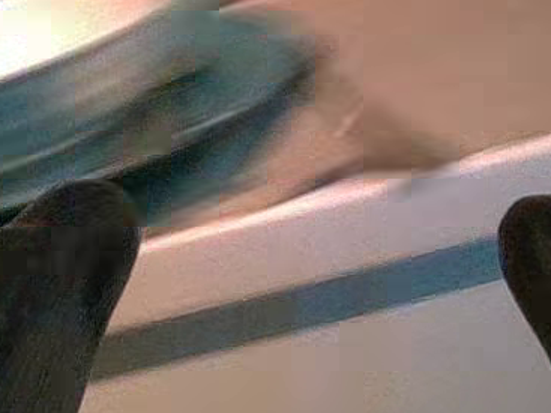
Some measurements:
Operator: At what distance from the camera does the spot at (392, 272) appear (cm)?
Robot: 22.5 cm.
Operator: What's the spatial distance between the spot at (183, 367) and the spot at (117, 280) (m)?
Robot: Just about 0.163 m.
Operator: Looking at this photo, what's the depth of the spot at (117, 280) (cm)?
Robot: 9.2 cm, roughly.
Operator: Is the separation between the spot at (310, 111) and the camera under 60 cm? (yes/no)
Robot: yes
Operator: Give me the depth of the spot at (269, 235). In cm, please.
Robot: 20.7 cm from the camera.
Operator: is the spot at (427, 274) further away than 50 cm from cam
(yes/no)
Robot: no
